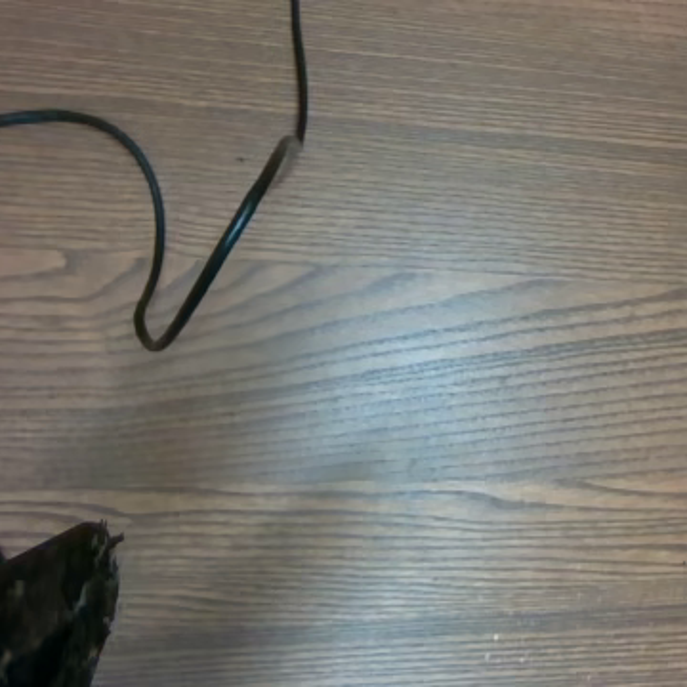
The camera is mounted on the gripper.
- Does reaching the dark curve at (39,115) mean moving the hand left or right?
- Left.
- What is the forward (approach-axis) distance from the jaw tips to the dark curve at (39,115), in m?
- About 0.279 m.
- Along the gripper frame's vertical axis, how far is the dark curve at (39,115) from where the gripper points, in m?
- 0.038 m up.
